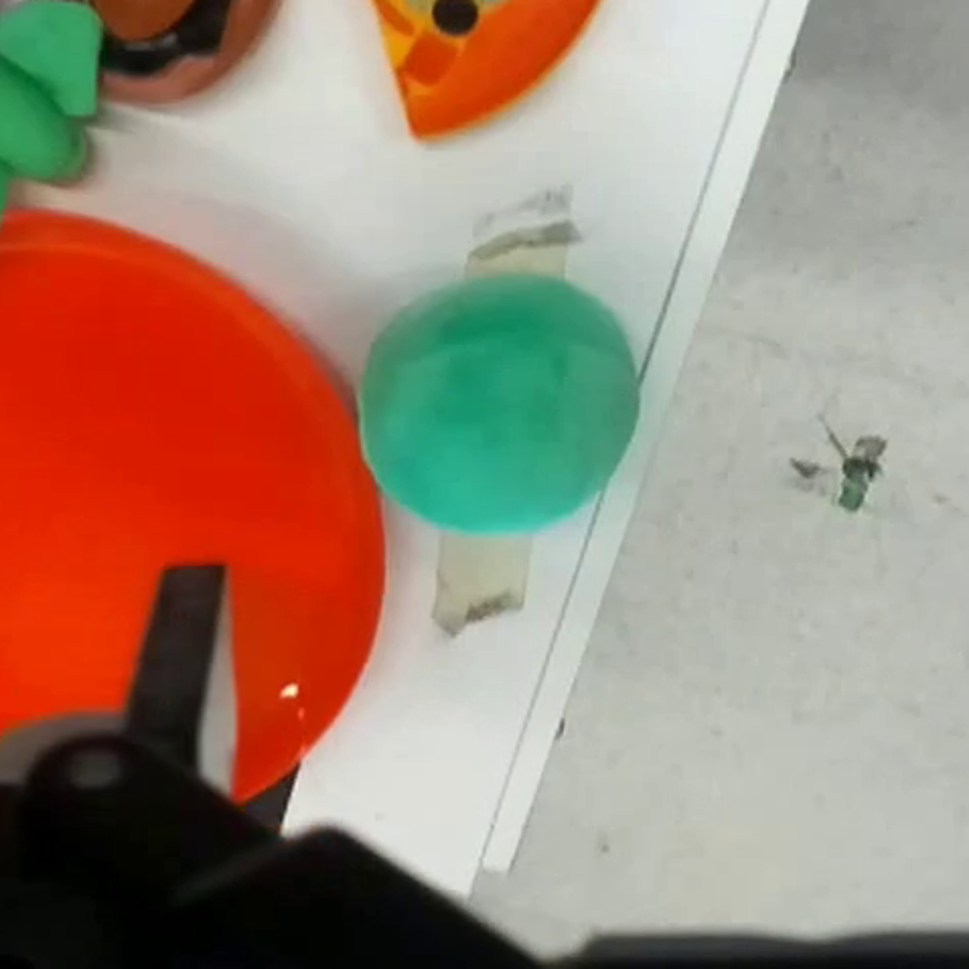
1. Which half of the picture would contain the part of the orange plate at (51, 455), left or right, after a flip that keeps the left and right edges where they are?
Left
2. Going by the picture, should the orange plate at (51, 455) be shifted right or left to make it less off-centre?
Right
